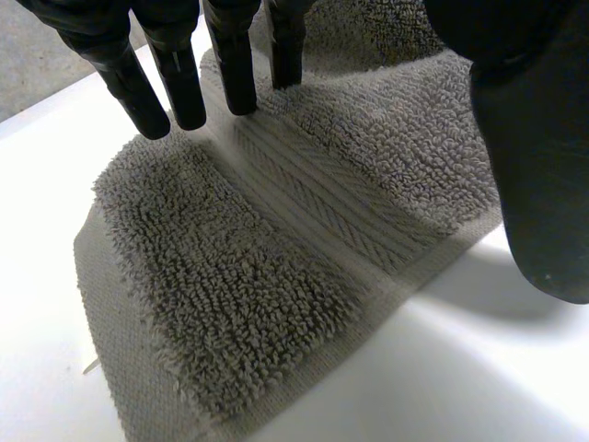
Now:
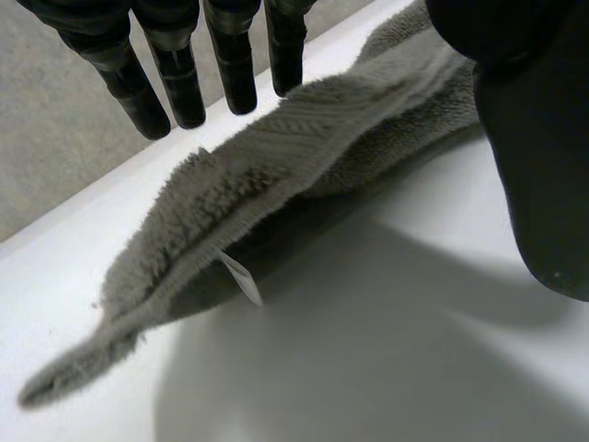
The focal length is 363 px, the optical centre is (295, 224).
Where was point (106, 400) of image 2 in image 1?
out of view
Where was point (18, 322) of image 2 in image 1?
out of view
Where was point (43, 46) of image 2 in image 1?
out of view
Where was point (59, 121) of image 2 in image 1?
out of view
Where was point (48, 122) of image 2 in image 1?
out of view
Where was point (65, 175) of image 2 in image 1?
out of view
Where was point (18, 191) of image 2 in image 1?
out of view
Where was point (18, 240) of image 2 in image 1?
out of view
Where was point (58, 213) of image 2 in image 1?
out of view
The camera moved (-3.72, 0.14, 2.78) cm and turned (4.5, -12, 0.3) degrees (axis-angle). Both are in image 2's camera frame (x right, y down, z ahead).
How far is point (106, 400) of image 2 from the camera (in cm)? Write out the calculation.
In image 1: out of view, so can't triangulate
Estimated depth: about 19.9 cm
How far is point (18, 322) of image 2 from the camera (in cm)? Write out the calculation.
In image 1: out of view, so can't triangulate
Estimated depth: about 29.6 cm
